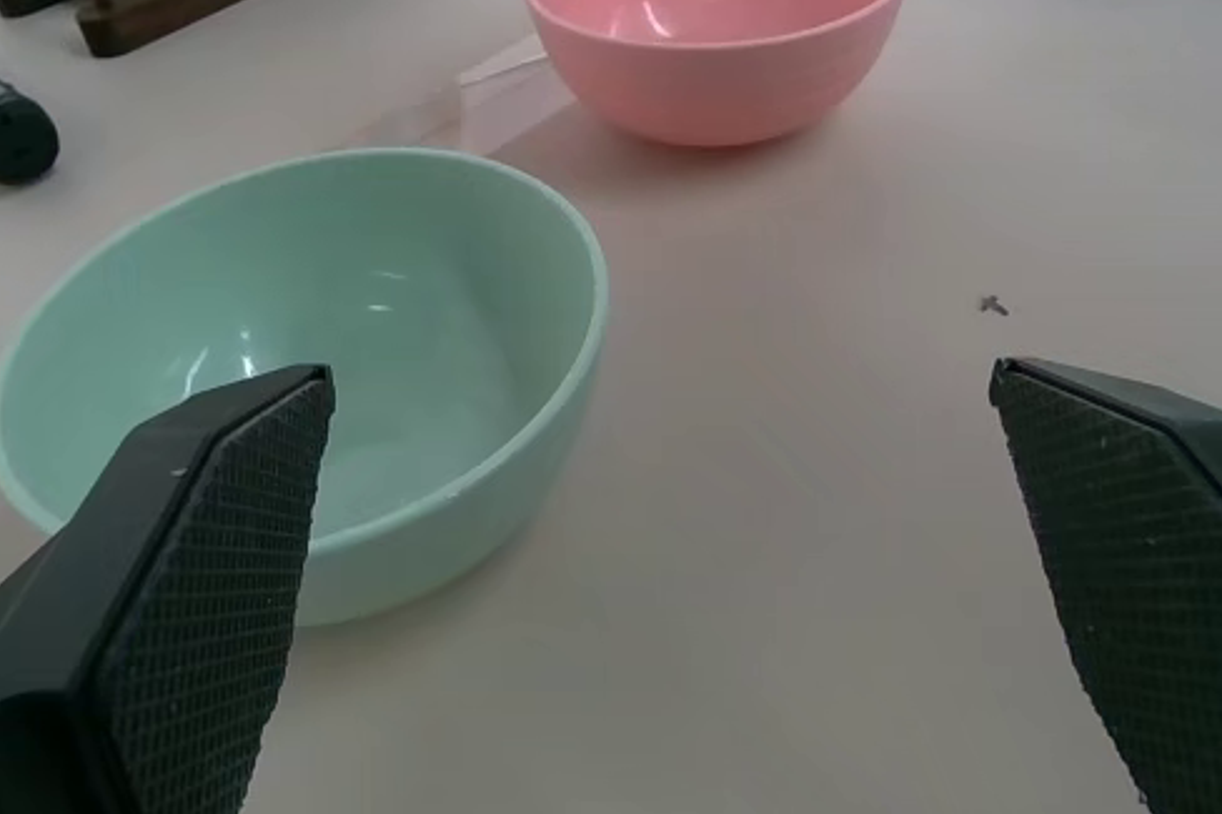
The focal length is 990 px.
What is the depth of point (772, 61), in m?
0.298
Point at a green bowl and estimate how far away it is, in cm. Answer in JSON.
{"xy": [434, 274], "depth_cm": 26.9}
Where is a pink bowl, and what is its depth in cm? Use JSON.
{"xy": [712, 23], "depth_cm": 39.1}
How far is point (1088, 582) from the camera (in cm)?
8.6
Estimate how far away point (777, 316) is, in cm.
27.3
